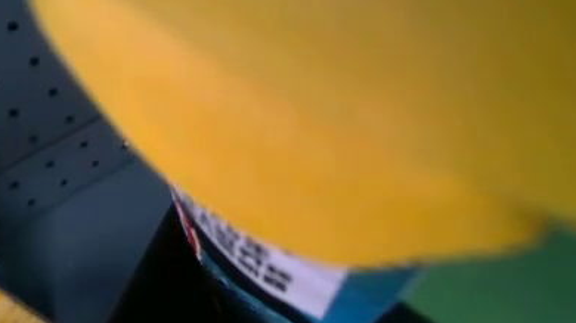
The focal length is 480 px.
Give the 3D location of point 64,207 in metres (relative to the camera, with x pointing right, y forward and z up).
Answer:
(-0.156, 0.332, -0.032)

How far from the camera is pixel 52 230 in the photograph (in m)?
0.324

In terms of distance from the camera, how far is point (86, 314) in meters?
0.297

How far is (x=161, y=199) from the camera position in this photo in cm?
34.1

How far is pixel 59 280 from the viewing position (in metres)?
0.307

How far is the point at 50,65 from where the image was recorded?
26.5 cm

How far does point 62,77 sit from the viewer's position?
275mm

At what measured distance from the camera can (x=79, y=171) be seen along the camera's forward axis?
12.88 inches

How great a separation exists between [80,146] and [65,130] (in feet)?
0.065

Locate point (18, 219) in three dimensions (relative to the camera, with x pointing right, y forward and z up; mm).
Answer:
(-179, 315, -38)

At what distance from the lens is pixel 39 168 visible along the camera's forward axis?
304mm
